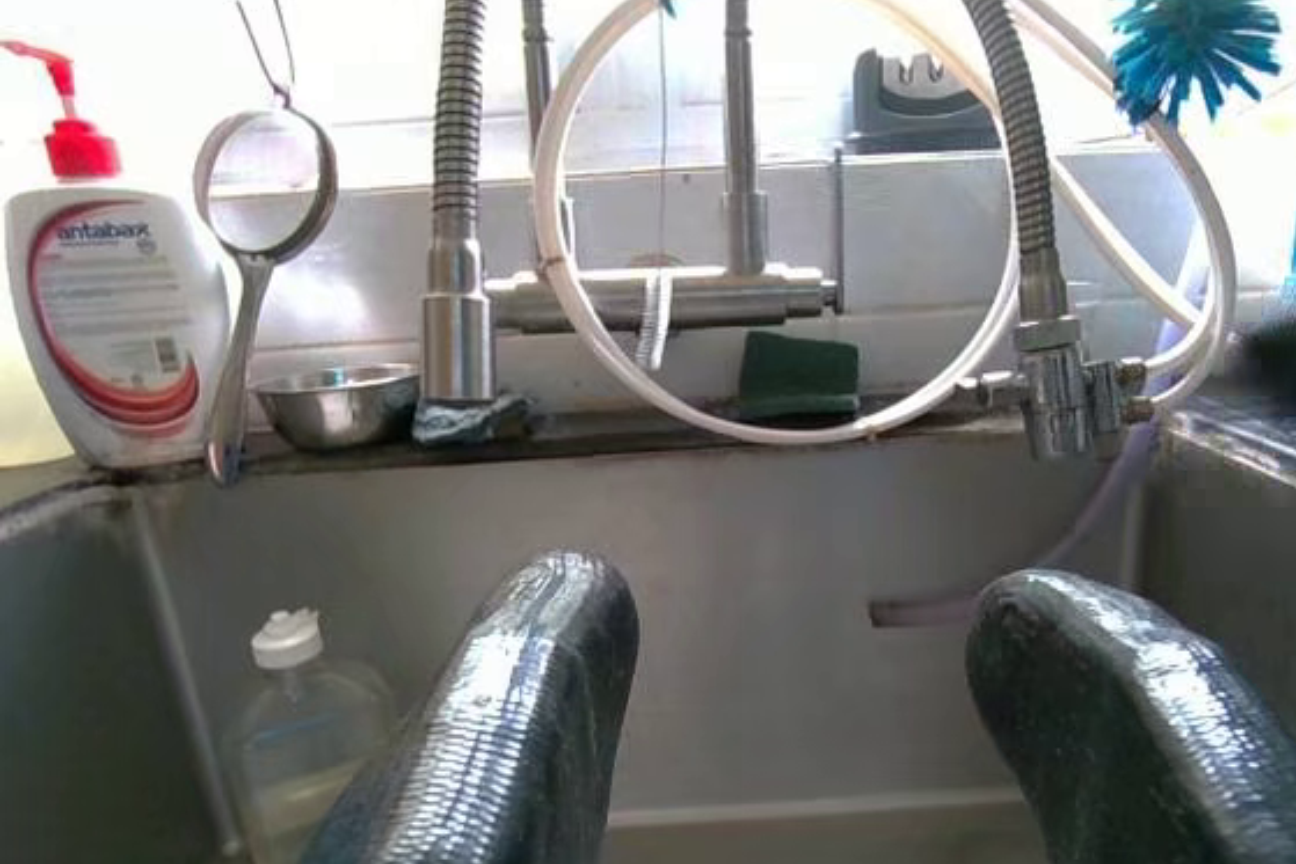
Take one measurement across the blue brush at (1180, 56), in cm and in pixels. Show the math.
True span ≈ 5.5 cm
Endpoints: (1114, 56), (1273, 56)
Span in pixels = 1273 - 1114 = 159 px
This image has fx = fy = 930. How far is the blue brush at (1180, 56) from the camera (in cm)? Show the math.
Distance = focal length * true span / span in pixels = 930 * 5.5 / 159 = 32.2 cm
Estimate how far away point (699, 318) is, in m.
0.465
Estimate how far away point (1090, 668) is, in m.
0.076
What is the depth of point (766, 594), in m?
0.495
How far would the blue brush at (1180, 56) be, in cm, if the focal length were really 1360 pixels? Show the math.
Distance = focal length * true span / span in pixels = 1360 * 5.5 / 159 = 47.0 cm
